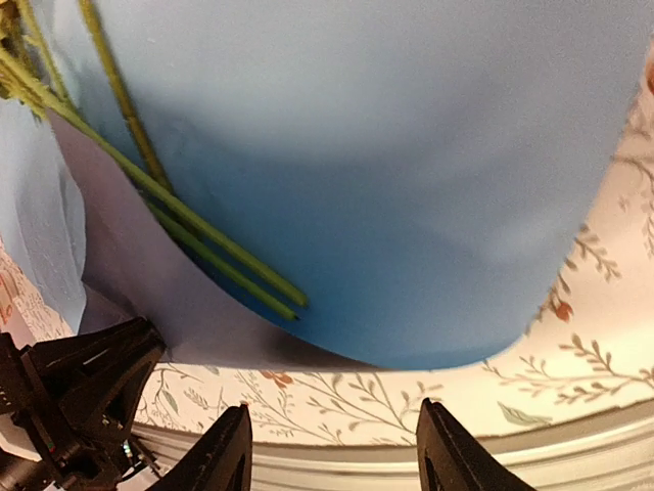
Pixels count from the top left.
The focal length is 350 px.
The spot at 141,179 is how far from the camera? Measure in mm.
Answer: 146
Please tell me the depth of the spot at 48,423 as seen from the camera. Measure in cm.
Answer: 12.7
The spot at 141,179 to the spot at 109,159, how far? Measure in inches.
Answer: 0.9
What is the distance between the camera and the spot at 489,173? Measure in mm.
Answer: 92
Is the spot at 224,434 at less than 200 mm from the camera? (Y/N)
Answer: Y
